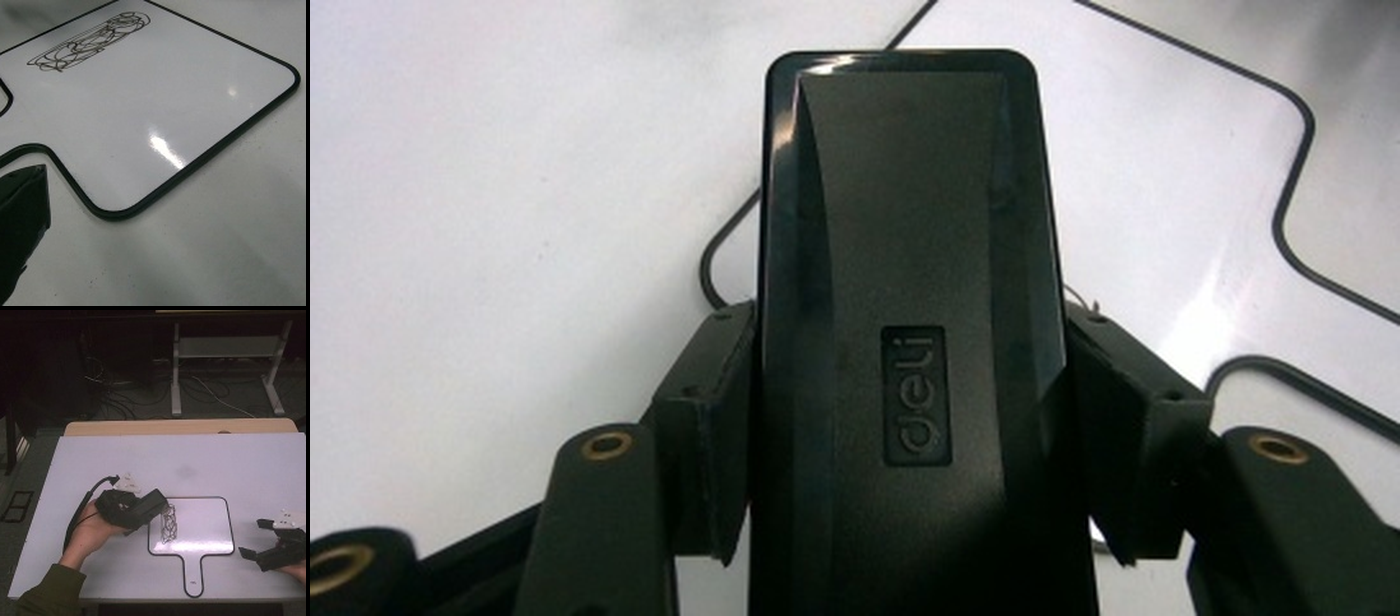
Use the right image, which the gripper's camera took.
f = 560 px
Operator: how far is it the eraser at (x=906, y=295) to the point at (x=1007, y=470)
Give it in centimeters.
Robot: 2.6 centimeters
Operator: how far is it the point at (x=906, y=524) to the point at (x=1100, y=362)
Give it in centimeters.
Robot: 3.2 centimeters
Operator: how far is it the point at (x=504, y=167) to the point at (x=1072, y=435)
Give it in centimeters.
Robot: 21.7 centimeters
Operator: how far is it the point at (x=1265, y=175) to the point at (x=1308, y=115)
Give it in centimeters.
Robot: 4.1 centimeters
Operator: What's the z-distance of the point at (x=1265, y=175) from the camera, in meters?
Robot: 0.210 meters
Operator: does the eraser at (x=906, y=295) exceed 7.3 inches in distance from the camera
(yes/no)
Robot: No
